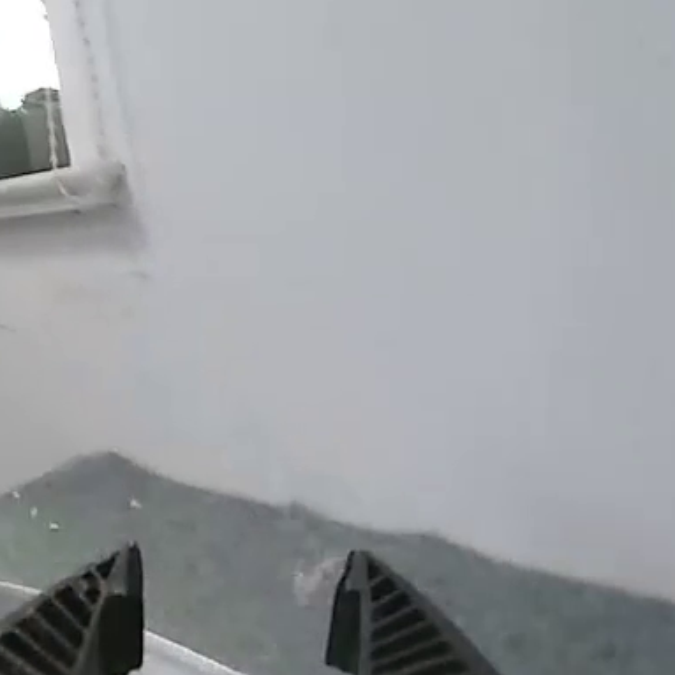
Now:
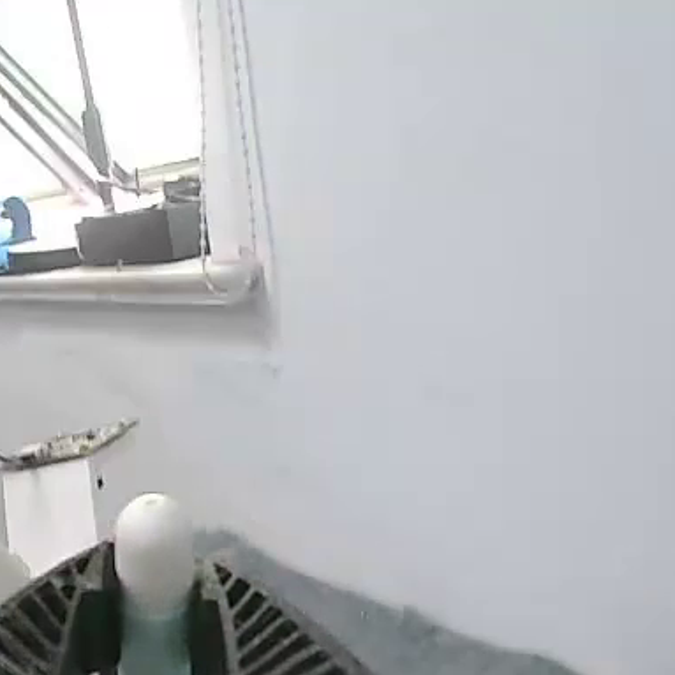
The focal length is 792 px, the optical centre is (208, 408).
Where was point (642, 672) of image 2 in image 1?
[526, 540]
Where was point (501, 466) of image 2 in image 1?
[377, 346]
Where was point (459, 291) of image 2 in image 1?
[323, 161]
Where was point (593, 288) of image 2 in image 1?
[455, 138]
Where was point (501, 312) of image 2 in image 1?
[367, 179]
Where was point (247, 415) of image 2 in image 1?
[122, 329]
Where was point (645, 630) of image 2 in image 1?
[527, 496]
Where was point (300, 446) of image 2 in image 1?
[178, 356]
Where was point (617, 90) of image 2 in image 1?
out of view
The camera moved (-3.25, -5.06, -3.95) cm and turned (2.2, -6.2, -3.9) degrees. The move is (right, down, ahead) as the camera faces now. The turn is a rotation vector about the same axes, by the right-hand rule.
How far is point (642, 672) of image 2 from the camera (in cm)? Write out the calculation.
Same point in image 1: (526, 540)
Lens distortion: small
Corrected for the turn = (526, 540) rotated by (-2.2, 6.2, 3.9) degrees = (622, 605)
Disparity in y = 605 - 672 = -67 px
Pixels from centre = 605 - 408 = 197 px
Depth = (focal length * move down - pixels from centre * move ahead) / disparity = (792 * (-5.06) - 197 * (-3.95)) / (-67) = (-4007.52 - (-778.15)) / (-67) = -3229.37 / (-67) = 48.2 cm
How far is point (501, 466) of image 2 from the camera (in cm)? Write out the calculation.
Same point in image 1: (377, 346)
Lens distortion: small
Corrected for the turn = (377, 346) rotated by (-2.2, 6.2, 3.9) degrees = (472, 390)
Disparity in y = 390 - 466 = -76 px
Pixels from centre = 390 - 408 = -18 px
Depth = (focal length * move down - pixels from centre * move ahead) / disparity = (792 * (-5.06) - (-18) * (-3.95)) / (-76) = (-4007.52 - 71.1) / (-76) = -4078.62 / (-76) = 53.7 cm
